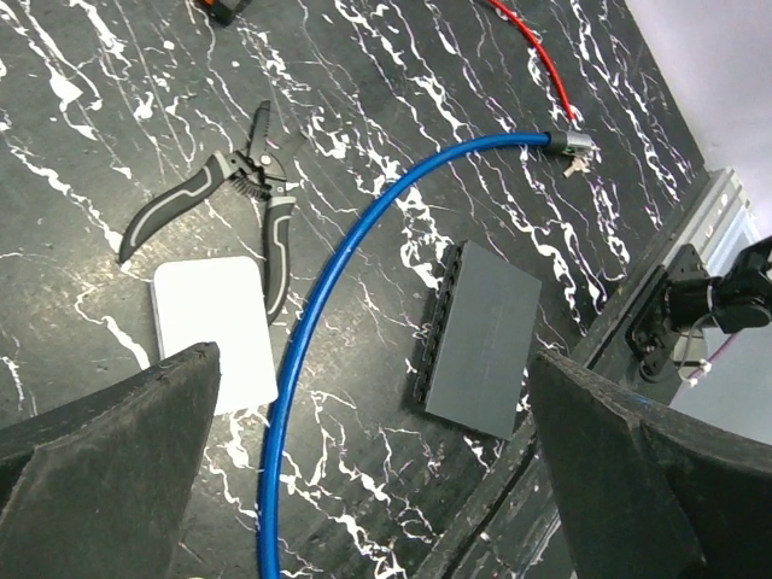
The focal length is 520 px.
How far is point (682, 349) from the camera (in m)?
0.662
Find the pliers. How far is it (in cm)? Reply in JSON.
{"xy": [249, 168], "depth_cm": 39.1}
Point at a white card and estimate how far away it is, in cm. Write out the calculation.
Pixel: (206, 290)
Edges: (160, 343), (267, 326)
Span in pixels = √((267 − 160)² + (343 − 326)²) = 108 px
Physical span ≈ 7.0 cm
Depth = focal length × physical span ÷ span in pixels = 520 × 7.0 ÷ 108 = 33.7 cm
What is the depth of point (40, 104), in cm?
32.9
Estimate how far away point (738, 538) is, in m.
0.063
